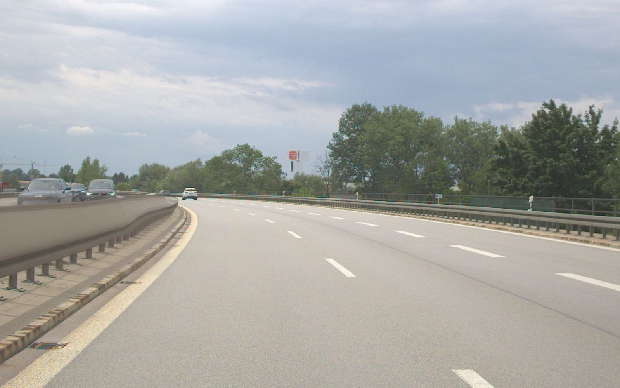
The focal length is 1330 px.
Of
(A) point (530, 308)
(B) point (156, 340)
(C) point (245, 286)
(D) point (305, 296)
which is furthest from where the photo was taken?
(C) point (245, 286)

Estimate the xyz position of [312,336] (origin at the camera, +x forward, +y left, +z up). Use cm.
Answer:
(1324, -3, -141)

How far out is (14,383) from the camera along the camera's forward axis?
996 centimetres

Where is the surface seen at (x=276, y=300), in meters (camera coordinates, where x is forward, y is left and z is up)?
(17.36, 0.44, -1.39)

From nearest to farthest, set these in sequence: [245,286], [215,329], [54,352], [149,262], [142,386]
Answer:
[142,386], [54,352], [215,329], [245,286], [149,262]

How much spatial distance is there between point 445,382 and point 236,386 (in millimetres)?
1598

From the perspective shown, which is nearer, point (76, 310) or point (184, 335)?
point (184, 335)

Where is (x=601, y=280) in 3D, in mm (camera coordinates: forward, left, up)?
(21090, -4611, -1368)

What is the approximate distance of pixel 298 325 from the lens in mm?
14287

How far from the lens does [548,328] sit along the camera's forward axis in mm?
14055

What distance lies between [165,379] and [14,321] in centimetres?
346

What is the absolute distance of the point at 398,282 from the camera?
20.4 metres

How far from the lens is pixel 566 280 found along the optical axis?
21.2 meters

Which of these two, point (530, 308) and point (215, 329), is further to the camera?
point (530, 308)

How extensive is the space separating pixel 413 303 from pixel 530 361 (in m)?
5.72

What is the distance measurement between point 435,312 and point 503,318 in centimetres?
111

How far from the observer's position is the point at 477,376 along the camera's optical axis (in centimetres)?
1046

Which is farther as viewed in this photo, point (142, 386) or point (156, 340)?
point (156, 340)

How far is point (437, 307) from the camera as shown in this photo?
1670 centimetres

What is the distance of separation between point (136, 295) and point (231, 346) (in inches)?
236

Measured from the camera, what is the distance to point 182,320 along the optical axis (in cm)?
1489

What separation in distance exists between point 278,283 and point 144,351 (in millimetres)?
8300

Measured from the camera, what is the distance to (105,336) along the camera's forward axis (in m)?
13.2
